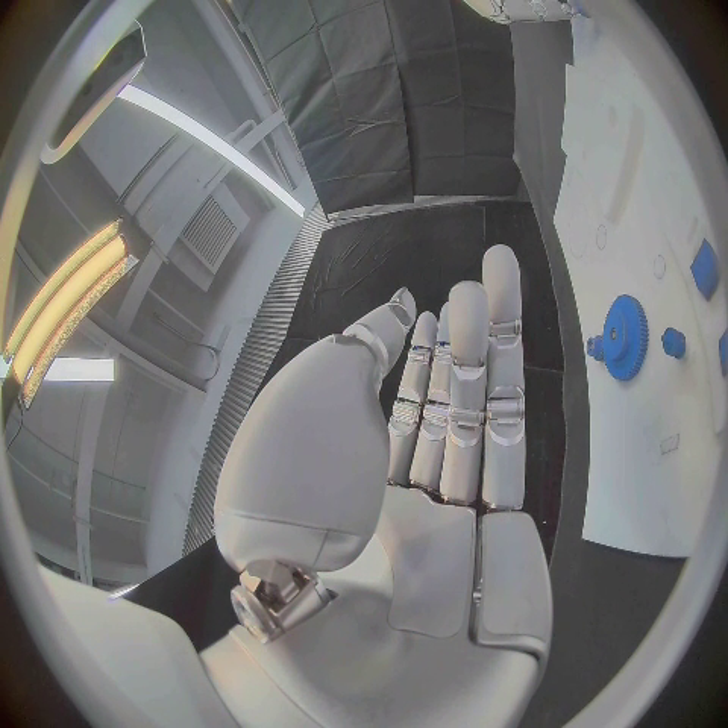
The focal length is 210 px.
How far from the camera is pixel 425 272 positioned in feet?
3.034

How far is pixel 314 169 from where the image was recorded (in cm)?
111.8

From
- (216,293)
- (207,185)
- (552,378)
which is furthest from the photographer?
(216,293)

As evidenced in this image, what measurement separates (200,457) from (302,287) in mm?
1209

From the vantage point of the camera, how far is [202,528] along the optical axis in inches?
35.48

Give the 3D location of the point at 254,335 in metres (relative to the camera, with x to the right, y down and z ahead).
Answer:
(-0.798, -0.167, 1.307)

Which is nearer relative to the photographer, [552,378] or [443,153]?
[552,378]

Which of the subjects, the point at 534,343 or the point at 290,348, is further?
the point at 290,348

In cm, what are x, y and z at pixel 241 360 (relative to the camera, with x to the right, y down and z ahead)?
(-87.3, -3.0, 126.8)

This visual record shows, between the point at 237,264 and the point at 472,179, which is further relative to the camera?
the point at 237,264

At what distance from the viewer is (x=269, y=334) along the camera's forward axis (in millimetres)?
1235

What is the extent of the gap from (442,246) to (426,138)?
1.686 feet

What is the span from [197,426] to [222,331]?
65.4 centimetres

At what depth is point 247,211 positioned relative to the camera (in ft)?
5.822

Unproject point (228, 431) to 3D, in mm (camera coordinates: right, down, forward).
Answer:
(-870, 330, 1082)

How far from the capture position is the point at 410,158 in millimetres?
941

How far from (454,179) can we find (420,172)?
0.202 m

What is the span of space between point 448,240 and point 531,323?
0.533 m

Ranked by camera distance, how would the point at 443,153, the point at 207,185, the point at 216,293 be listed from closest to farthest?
the point at 443,153 → the point at 207,185 → the point at 216,293

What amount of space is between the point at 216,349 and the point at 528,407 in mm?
2001

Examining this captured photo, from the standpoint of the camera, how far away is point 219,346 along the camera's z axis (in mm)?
1418

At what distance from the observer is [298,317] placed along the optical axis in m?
1.169

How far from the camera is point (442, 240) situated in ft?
3.137
